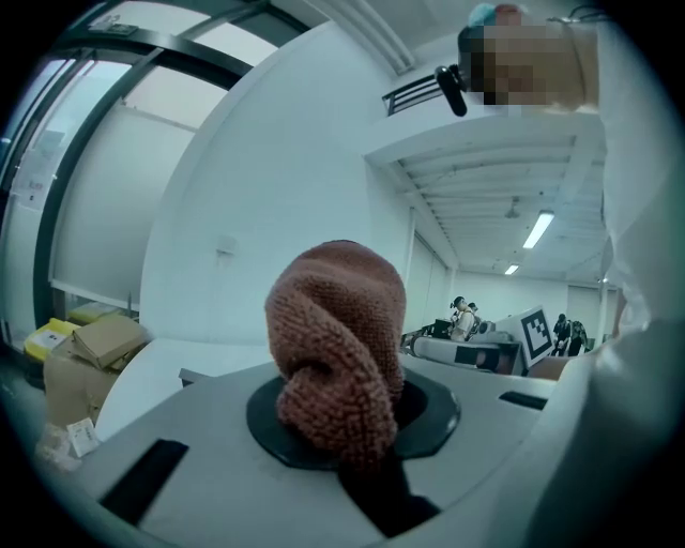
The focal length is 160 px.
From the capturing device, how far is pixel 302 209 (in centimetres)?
97.5

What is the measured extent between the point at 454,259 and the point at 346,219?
3.857 m

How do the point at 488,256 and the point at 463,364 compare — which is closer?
the point at 463,364

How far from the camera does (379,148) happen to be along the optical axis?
4.013ft

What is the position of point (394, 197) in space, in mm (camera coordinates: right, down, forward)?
(568, -879, 1780)

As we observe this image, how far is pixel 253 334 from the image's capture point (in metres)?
0.804

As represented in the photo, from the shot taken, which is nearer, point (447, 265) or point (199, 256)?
point (199, 256)

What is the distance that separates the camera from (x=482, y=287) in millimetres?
3577

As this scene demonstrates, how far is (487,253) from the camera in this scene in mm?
3055

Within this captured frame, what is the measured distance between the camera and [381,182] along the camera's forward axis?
1.580m

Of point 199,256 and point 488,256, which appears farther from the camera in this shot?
point 488,256

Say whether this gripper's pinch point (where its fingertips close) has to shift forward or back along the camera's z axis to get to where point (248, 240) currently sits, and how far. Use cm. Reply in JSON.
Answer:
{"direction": "forward", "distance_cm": 65.9}

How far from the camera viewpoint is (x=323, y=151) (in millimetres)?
1036

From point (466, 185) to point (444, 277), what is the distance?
3144 millimetres

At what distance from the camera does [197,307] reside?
1.974 ft

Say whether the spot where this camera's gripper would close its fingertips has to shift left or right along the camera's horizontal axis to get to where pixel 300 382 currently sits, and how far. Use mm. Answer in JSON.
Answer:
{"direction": "left", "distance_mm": 24}

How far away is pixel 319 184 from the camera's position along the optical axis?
41.22 inches

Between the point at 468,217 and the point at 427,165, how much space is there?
4.185ft

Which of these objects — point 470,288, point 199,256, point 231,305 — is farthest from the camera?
point 470,288

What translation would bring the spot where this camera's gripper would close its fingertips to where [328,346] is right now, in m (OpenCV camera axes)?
(-0.014, -0.029, -0.061)

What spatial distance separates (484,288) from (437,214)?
281.8 centimetres

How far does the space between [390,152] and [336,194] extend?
69.0cm

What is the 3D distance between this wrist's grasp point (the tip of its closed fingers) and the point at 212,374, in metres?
0.683

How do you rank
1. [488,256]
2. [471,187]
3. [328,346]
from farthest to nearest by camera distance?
[488,256], [471,187], [328,346]

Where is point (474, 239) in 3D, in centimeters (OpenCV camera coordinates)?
(256.9, -64.5, 271.2)

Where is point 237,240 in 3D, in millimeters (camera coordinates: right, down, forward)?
(-558, -159, 725)

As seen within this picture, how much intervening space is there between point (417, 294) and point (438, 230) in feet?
4.238
